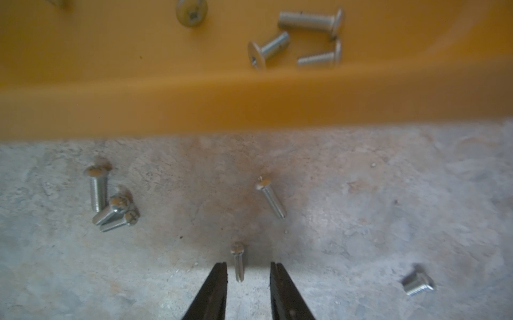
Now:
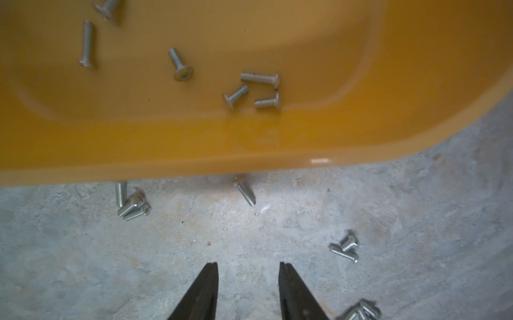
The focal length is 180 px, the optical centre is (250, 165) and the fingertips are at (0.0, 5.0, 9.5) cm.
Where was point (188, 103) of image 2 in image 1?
[197, 61]
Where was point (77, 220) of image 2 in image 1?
[42, 227]
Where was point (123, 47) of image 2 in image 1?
out of view
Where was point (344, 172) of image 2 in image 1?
[422, 176]
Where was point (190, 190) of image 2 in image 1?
[194, 192]
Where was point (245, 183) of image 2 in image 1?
[273, 186]
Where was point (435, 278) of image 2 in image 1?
out of view
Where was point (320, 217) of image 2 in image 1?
[379, 241]
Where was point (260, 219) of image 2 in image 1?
[290, 239]
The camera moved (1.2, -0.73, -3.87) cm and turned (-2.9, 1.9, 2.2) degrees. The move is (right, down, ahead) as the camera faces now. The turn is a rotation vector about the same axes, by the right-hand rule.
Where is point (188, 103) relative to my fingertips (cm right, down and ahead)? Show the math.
In image 1: (197, 61)
Lens distortion: small
With the camera's turn undone = (197, 61) rotated by (2.9, -1.9, -2.2) degrees = (184, 50)
Disparity in y = 50 - 103 = -53 px
Pixels from centre = 50 - 165 = -115 px
Depth = (focal length · move down - pixels from centre · move ahead) / disparity = (180 · (-0.73) - (-115) · (-3.87)) / (-53) = (-131.4 - 445.05) / (-53) = -576.45 / (-53) = 10.9 cm
Right of the camera ≈ -3.8 cm
Down from the camera ≈ -3.6 cm
Offset = (right, down, depth) - fingertips = (-3.8, -3.6, 10.9) - (0.0, 5.0, 9.5) = (-3.8, -8.6, 1.4) cm
Between the fingers? no
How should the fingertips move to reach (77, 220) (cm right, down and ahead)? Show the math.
In image 1: (42, 227)
Lens distortion: small
With the camera's turn undone = (42, 227) rotated by (2.9, -1.9, -2.2) degrees = (34, 227)
Disparity in x = 34 - 77 = -43 px
Pixels from centre = 34 - 250 = -216 px
Depth = (focal length · move right - pixels from centre · move ahead) / disparity = (180 · 1.2 - (-216) · (-3.87)) / (-43) = (216 - 835.92) / (-43) = -619.92 / (-43) = 14.4 cm
Right of the camera ≈ -13.9 cm
Down from the camera ≈ 4.1 cm
Offset = (right, down, depth) - fingertips = (-13.9, 4.1, 14.4) - (0.0, 5.0, 9.5) = (-13.9, -0.9, 4.9) cm
Between the fingers? no
